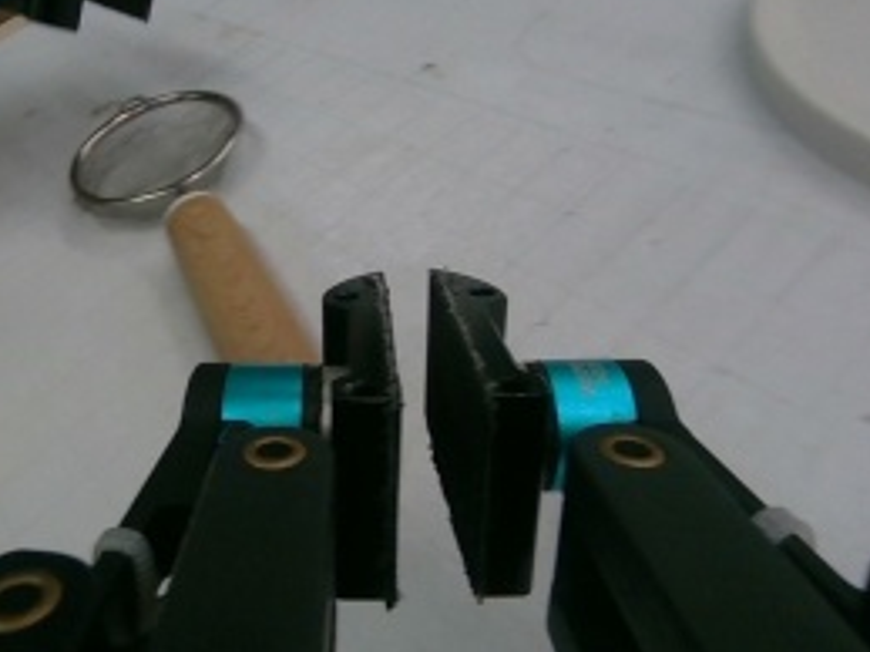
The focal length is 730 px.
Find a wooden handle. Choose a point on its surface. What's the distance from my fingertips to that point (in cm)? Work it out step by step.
Where the fingertips would meet: at (389, 351), depth: about 11.2 cm
Wooden handle: at (250, 317), depth: about 19.9 cm
Ahead = object depth - fingertip depth = 19.9 - 11.2 = 8.7 cm
Right of the fingertips: about -3.1 cm
Down from the fingertips: about -0.4 cm
Distance = sqrt(ahead^2 + right^2 + down^2) = sqrt(8.7^2 + (-3.1)^2 + (-0.4)^2) = 9.2 cm
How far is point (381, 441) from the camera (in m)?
0.073
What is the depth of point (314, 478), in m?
0.062
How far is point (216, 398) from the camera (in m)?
0.078
